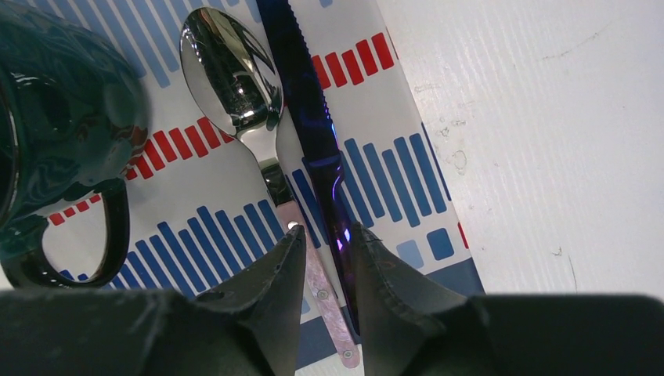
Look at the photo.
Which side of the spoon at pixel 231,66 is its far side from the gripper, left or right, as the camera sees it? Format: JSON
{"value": "left"}
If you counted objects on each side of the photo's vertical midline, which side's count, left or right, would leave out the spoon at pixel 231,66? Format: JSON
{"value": "right"}
